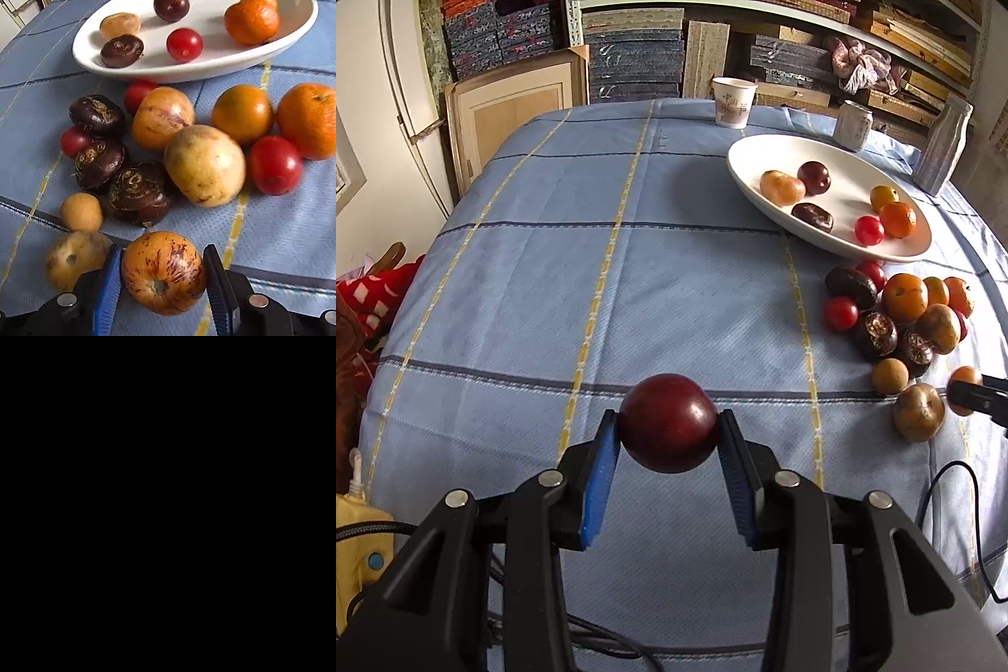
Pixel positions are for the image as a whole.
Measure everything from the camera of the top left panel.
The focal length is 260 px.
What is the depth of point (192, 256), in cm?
11.0
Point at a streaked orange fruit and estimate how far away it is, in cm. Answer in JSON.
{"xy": [163, 272], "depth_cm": 10.4}
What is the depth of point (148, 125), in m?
0.146
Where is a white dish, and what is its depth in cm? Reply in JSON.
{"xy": [297, 26], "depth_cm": 16.2}
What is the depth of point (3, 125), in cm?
28.1
